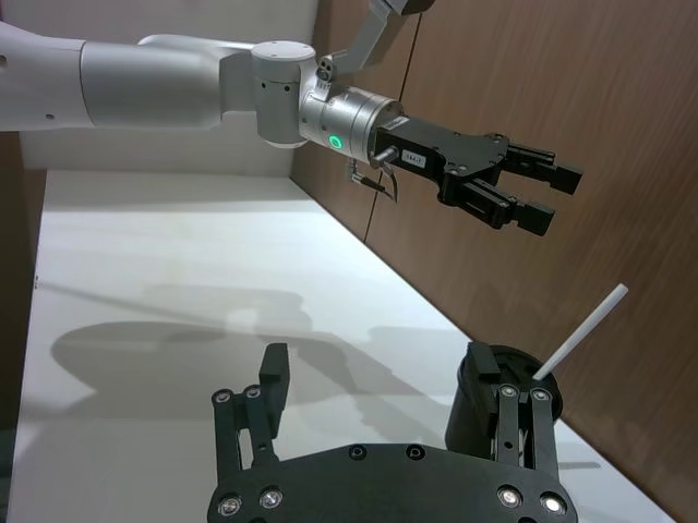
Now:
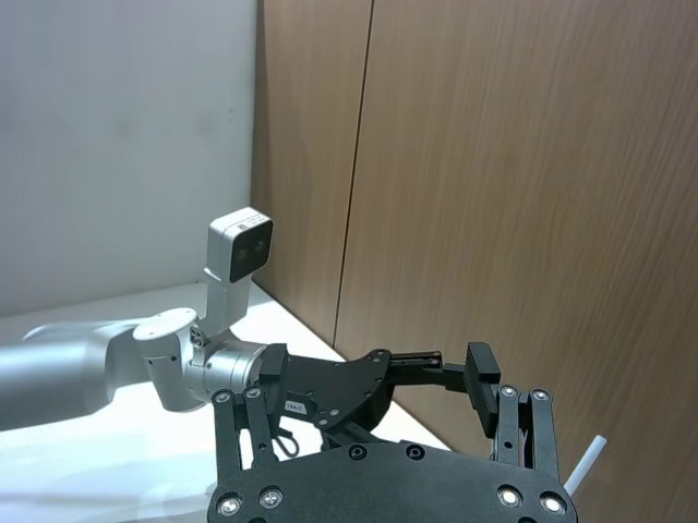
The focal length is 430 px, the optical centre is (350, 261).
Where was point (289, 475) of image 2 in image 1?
on the gripper
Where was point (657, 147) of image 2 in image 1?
out of view
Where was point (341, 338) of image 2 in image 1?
[374, 232]
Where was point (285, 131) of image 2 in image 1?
[346, 21]
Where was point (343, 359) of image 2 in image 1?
[372, 253]
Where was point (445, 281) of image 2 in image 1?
hidden
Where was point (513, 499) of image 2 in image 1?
on the gripper
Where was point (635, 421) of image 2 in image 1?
[662, 291]
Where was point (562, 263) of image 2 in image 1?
[614, 129]
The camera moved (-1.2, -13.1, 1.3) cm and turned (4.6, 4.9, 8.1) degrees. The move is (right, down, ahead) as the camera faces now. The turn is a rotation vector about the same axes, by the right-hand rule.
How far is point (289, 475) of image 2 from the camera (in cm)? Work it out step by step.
Match in image 1: it moves with the camera, so can't triangulate
Depth ≈ 11.6 cm
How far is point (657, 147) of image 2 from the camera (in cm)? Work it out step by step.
Match in image 1: out of view, so can't triangulate
Depth ≈ 35.5 cm
